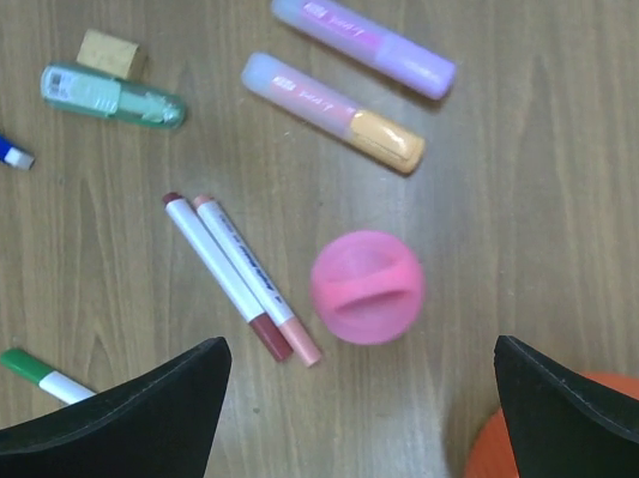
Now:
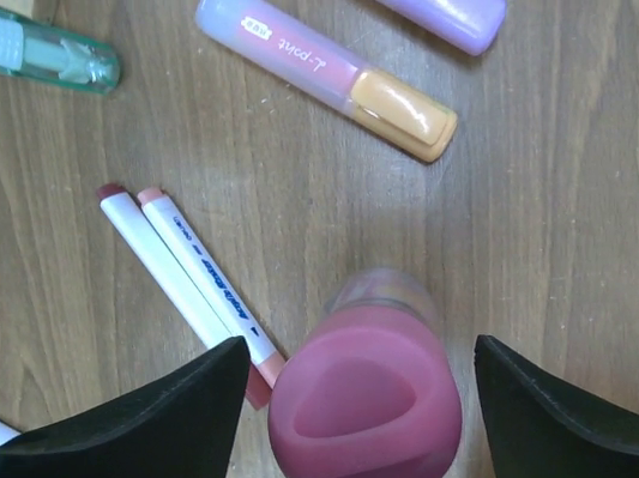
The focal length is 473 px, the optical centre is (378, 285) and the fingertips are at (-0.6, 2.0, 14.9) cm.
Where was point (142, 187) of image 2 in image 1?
[196, 195]
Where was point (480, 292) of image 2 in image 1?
[448, 269]
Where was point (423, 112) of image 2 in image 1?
[402, 138]
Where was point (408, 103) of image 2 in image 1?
[391, 132]
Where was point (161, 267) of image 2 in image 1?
[208, 253]
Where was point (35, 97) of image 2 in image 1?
[120, 133]
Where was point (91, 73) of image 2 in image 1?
[164, 115]
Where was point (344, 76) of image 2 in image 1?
[345, 114]
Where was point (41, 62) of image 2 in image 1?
[130, 108]
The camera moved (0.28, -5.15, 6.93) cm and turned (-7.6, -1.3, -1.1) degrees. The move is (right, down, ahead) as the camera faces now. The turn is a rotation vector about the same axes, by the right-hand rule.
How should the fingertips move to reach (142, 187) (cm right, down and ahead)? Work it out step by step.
Same point in image 1: (196, 195)
Lens distortion: small
With the camera's turn undone = (196, 195) rotated by (7.6, 1.3, 1.1) degrees = (204, 125)
Parallax in x = 204 - 142 = 62 px
Pixels from centre = 204 - 378 = -174 px
Depth = (focal length * move right - pixels from centre * move ahead) / parallax = (473 * 0.28 - (-174) * 6.93) / 62 = (132.44 - (-1205.82)) / 62 = 1338.26 / 62 = 21.6 cm
Right of the camera = (x - centre x) * depth / focal length = (142 - 378) * 21.6 / 473 = -10.8 cm
Down from the camera = (y - centre y) * depth / focal length = (187 - 285) * 21.6 / 473 = -4.5 cm
From the fingertips = (right, down, depth) - fingertips = (-10.8, -4.5, 21.6) - (-0.6, 2.0, 14.9) = (-10.2, -6.5, 6.7) cm
Is that point where the fingertips would close? no
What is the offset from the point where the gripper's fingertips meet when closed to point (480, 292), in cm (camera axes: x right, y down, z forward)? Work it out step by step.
Same point in image 1: (448, 269)
Lens distortion: small
With the camera's turn undone = (448, 269) rotated by (7.6, 1.3, 1.1) degrees = (461, 207)
Parallax in y = 207 - 292 = -85 px
Pixels from centre = 207 - 285 = -78 px
Depth = (focal length * move down - pixels from centre * move ahead) / parallax = (473 * (-5.15) - (-78) * 6.93) / (-85) = (-2435.95 - (-540.54)) / (-85) = -1895.41 / (-85) = 22.3 cm
Right of the camera = (x - centre x) * depth / focal length = (480 - 378) * 22.3 / 473 = 4.8 cm
Down from the camera = (y - centre y) * depth / focal length = (292 - 285) * 22.3 / 473 = 0.3 cm
From the fingertips = (right, down, depth) - fingertips = (4.8, 0.3, 22.3) - (-0.6, 2.0, 14.9) = (5.4, -1.7, 7.4) cm
Is that point where the fingertips would close? no
